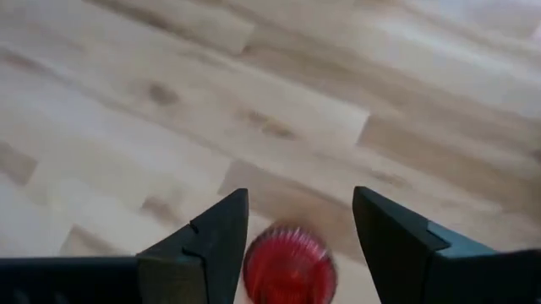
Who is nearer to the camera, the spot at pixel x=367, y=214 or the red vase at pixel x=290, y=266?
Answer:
The spot at pixel x=367, y=214.
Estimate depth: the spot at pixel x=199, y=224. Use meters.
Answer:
0.073 meters.
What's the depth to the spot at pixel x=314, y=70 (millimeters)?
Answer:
278 millimeters.
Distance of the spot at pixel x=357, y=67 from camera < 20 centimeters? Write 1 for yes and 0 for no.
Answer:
0
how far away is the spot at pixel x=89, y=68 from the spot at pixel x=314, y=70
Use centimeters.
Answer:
24.7 centimeters.
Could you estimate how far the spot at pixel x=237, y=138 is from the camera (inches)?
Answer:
10.8 inches.
